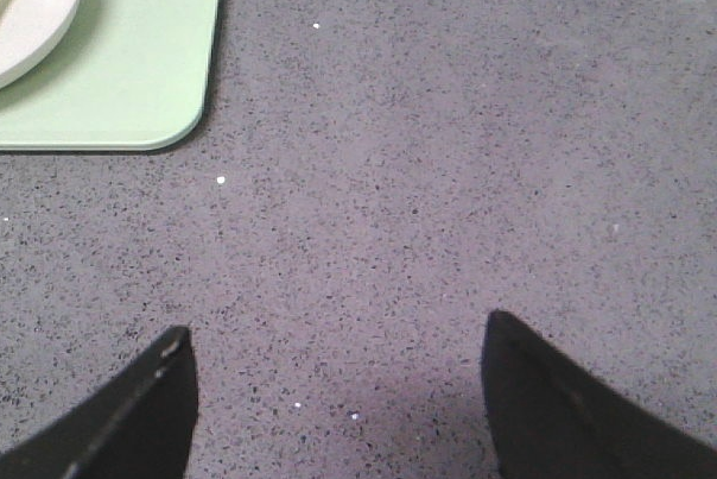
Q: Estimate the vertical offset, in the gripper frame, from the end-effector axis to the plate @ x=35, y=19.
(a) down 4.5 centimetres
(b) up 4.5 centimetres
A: b
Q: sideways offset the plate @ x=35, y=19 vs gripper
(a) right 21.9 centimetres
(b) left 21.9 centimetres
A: b
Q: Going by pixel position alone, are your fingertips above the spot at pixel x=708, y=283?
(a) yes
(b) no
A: b
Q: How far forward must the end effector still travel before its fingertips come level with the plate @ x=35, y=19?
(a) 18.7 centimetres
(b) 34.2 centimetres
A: b
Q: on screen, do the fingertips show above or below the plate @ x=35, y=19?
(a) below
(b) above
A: a
